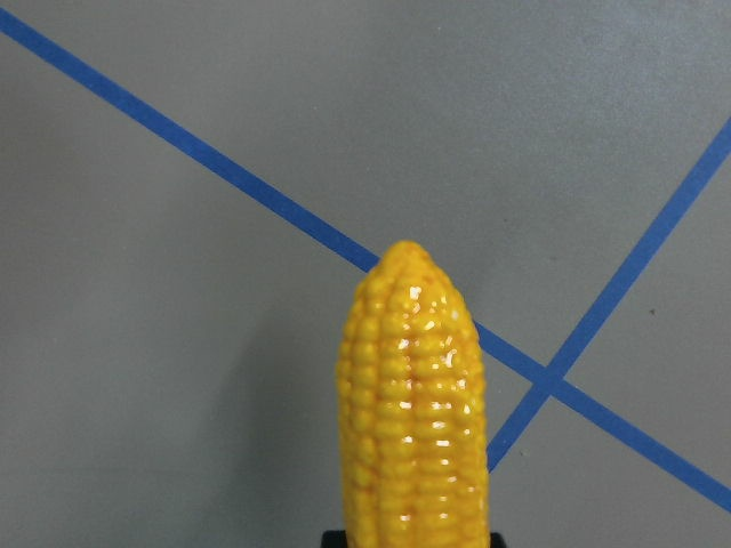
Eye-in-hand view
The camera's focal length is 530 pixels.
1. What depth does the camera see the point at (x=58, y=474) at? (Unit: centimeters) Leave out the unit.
28.7
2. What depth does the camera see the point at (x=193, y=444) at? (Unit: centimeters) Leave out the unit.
28.1
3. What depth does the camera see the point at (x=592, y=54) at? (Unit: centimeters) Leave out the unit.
24.7
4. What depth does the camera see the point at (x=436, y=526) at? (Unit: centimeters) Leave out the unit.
12.6
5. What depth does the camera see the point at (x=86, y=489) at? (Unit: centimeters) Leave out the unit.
28.7
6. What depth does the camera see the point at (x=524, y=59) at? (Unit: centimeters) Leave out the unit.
24.9
